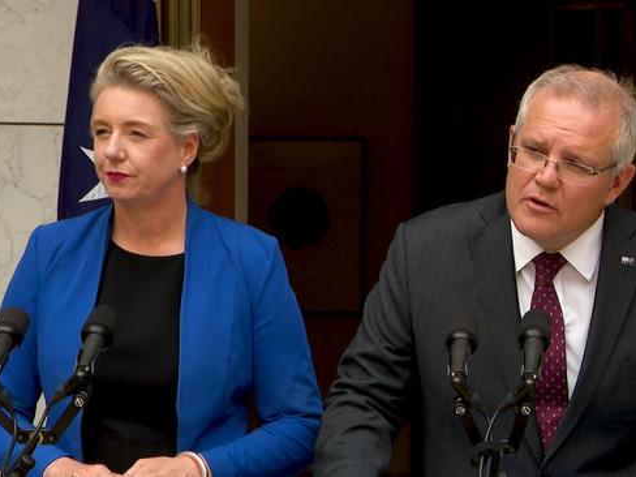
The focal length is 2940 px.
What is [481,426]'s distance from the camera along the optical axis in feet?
19.8

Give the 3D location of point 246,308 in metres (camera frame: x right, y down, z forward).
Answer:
(-0.16, 0.15, 6.46)

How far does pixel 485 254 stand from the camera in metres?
6.35

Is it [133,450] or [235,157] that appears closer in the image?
[133,450]

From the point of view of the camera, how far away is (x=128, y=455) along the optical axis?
6.24 m

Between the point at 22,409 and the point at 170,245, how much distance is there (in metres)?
0.50

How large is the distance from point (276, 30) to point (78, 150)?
7.20 metres

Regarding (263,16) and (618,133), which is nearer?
(618,133)

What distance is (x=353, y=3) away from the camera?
611 inches

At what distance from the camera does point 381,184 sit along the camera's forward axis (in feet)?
51.2

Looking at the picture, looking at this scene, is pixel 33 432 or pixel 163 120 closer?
pixel 33 432

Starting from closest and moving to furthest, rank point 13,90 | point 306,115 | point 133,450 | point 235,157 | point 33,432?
point 33,432
point 133,450
point 13,90
point 235,157
point 306,115

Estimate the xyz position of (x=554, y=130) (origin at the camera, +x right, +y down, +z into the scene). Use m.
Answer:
(0.48, -0.22, 5.97)

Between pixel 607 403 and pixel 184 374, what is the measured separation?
0.90 meters

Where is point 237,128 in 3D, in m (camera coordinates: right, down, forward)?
(-0.30, -0.42, 11.09)

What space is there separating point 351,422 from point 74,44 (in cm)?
274

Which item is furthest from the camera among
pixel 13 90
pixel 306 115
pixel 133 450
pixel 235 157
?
pixel 306 115

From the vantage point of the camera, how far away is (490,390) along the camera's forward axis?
20.0 ft

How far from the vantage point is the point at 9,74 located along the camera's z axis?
30.0 ft

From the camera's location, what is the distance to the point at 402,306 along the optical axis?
248 inches

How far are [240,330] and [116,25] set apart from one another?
2212mm

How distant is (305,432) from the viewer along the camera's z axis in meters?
6.49

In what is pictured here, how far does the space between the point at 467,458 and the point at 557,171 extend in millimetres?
638
